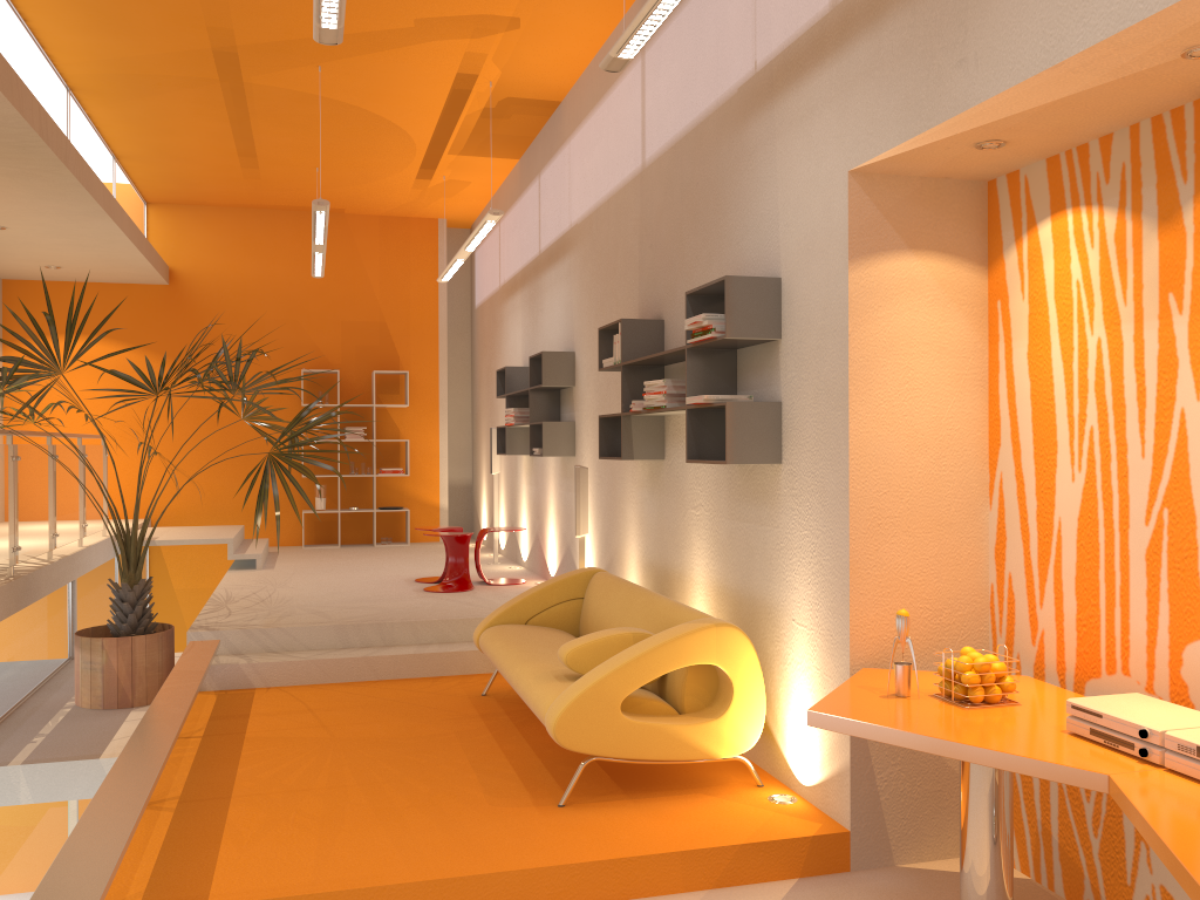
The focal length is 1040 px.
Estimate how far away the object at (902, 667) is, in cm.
340.7
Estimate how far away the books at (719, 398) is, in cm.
459.2
